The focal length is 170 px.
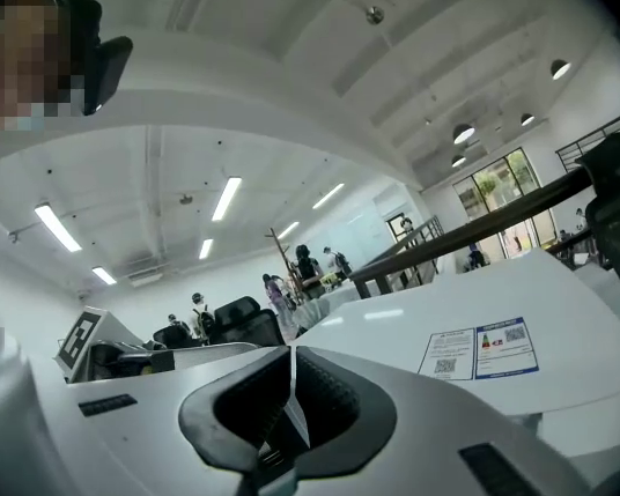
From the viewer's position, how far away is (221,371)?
0.06 m

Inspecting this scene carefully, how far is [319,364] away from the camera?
77 mm

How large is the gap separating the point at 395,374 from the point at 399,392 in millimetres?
13

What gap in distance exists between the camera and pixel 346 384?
0.06m

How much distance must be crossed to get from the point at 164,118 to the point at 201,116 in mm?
218

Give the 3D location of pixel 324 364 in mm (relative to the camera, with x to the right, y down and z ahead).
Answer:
(8, 58, 77)

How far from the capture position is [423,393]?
0.05 m

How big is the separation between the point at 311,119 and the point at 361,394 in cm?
176.1

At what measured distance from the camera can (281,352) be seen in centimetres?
8.9

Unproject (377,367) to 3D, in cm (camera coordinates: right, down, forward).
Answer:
(3.3, 5.5, 7.0)

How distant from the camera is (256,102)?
0.94m

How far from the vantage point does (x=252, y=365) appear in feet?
0.23

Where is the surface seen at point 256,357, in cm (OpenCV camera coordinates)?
(-2.8, 5.7, 7.9)

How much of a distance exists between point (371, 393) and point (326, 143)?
1906mm

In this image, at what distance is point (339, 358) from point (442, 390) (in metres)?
0.05

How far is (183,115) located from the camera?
2.404 feet

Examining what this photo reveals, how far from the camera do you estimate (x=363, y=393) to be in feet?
0.18
